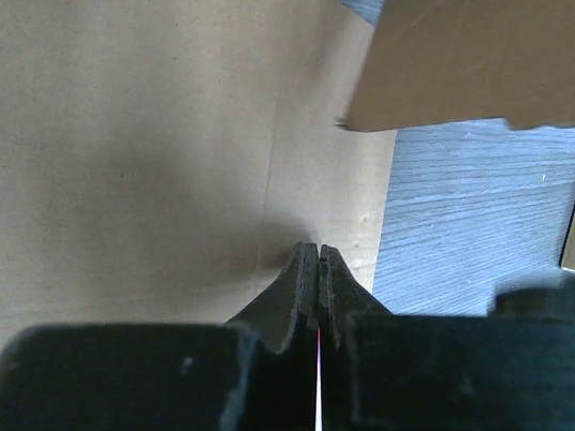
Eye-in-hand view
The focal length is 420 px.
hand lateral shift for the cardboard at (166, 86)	left: 4 centimetres
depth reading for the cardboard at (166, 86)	11 centimetres
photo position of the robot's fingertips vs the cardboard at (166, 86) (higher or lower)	lower
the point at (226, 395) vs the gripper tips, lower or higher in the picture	lower
